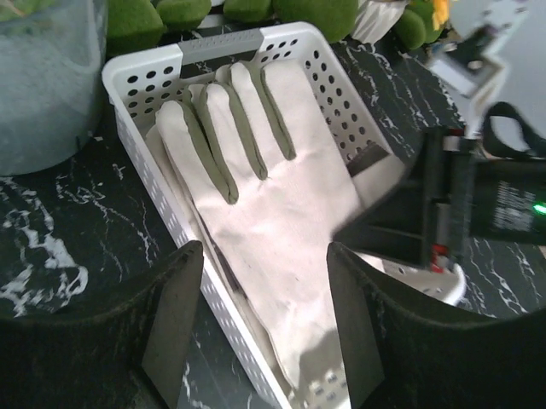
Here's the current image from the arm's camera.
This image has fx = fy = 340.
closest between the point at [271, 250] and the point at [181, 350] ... the point at [181, 350]
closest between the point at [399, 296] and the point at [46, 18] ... the point at [399, 296]
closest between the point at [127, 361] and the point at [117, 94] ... the point at [127, 361]
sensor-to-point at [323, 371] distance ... 10in
